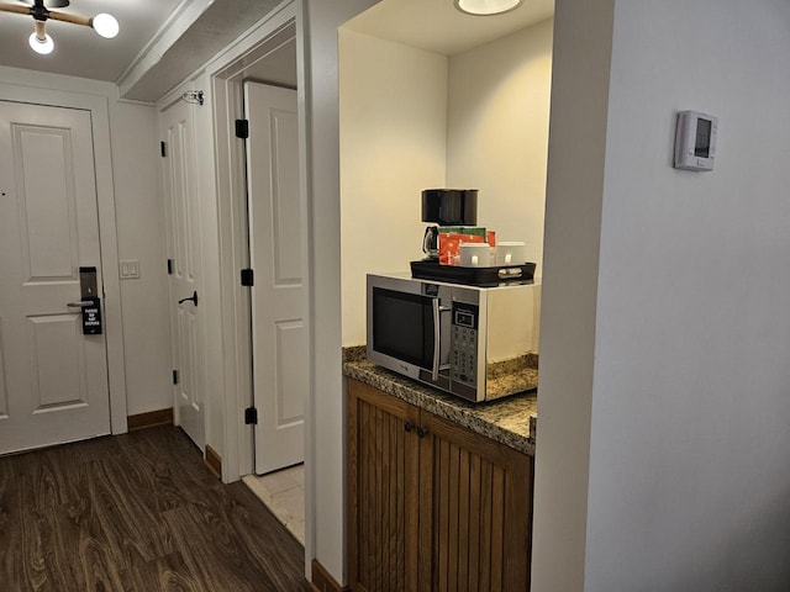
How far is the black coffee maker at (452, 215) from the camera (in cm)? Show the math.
Edges: (435, 188), (435, 256)
True size ≈ 20.7 cm
Size in the image = 256 - 188 = 68 px
Focal length ≈ 520 px
Distance = focal length × true size / size in the image = 520 × 20.7 / 68 = 158.3 cm
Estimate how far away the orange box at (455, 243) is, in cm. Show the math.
Edges: (438, 243), (486, 243)
True size ≈ 13.5 cm
Size in the image = 486 - 438 = 48 px
Distance = focal length × true size / size in the image = 520 × 13.5 / 48 = 146.2 cm
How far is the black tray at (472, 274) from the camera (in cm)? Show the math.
Edges: (410, 271), (534, 275)
True size ≈ 33.1 cm
Size in the image = √((534 - 410)² + (275 - 271)²) = 124 px
Distance = focal length × true size / size in the image = 520 × 33.1 / 124 = 138.8 cm
